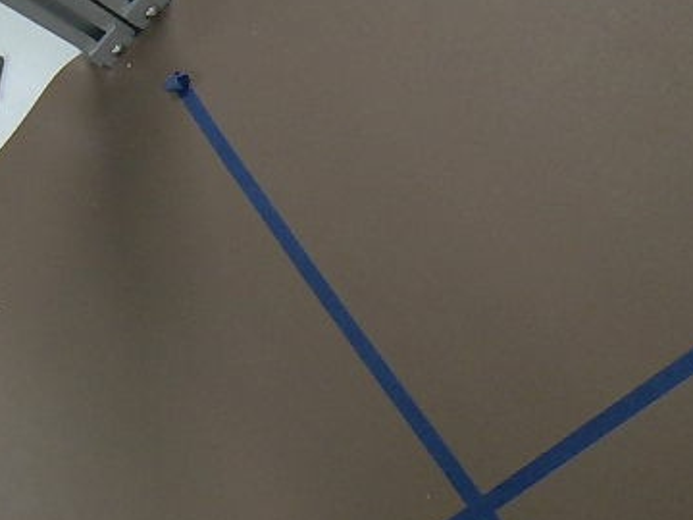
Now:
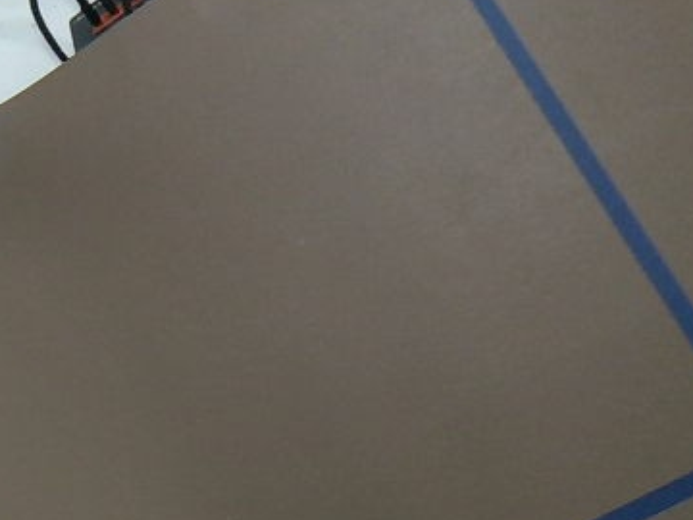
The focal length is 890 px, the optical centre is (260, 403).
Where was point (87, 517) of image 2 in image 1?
[446, 235]
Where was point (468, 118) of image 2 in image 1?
out of view
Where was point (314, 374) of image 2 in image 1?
[690, 10]
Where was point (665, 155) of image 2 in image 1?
out of view
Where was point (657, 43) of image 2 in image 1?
out of view
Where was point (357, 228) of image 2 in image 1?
out of view
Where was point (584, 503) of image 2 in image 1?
out of view
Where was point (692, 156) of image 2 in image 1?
out of view
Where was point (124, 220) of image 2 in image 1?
out of view
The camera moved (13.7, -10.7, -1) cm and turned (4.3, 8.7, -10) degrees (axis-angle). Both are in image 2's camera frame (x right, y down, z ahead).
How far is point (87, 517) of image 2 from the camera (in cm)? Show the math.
Same point in image 1: (446, 235)
Lens distortion: small
Without the rotation = (446, 235) rotated by (-4.3, -8.7, 10) degrees = (327, 328)
Parallax in x = 327 − 87 = 240 px
Pixels from centre = 327 − 260 = 67 px
Depth = (focal length × move right − pixels from centre × move ahead) ÷ parallax = (890 × 13.7 − 67 × (-1)) ÷ 240 = (12193 − (-67)) ÷ 240 = 12260 ÷ 240 = 51.1 cm
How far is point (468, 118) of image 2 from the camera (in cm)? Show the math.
Same point in image 1: out of view, so can't triangulate
Depth ≈ 47.1 cm
